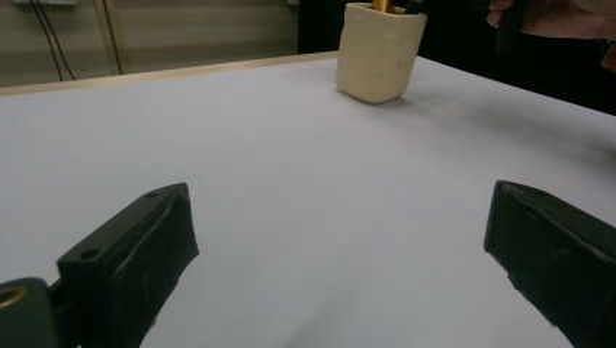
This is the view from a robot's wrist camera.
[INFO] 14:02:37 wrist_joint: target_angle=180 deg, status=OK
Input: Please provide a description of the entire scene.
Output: A pale, mostly bare tabletop fills the view, with two dark gripper fingers reaching in from the left and right edges. A light-colored container holding some items stands toward the back, and part of a hand holding a dark object is visible at the upper right. Behind the table are a beige surface with dark cables on the left and a dark area on the right.
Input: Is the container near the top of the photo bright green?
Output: No, the container is cream or off-white rather than bright green.
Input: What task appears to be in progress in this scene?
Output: Possibly handling items near a container.
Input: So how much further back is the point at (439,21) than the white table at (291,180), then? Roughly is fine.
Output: 62 cm
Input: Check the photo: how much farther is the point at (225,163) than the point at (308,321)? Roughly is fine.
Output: 11 cm
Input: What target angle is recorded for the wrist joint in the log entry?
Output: The recorded target angle for the wrist joint is 180 degrees.
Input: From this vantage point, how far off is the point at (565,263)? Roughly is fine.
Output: 7 cm
